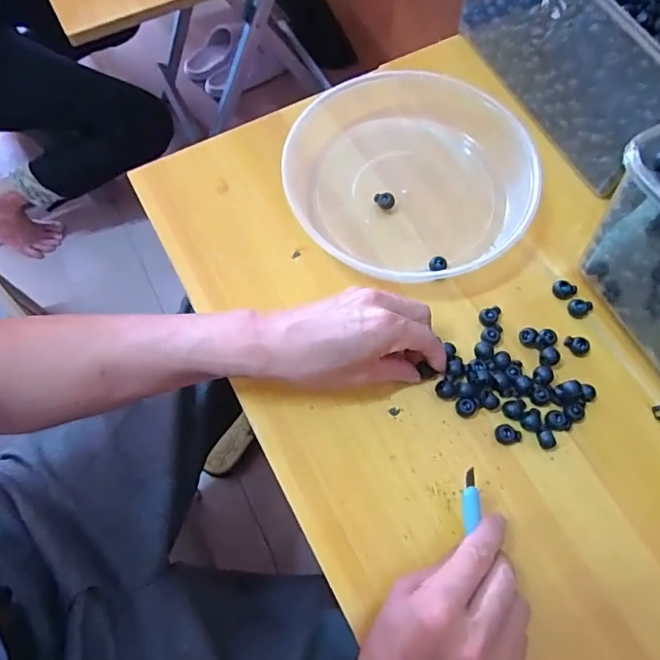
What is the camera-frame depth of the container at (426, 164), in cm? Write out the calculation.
Edges: (281, 177), (542, 177)
Physical size across the line of sight ≈ 24.0 cm
Apparent size = 542 − 281 = 261 px
Focal length ≈ 500 px
Depth = focal length × physical size / apparent size = 500 × 24.0 / 261 = 46.0 cm
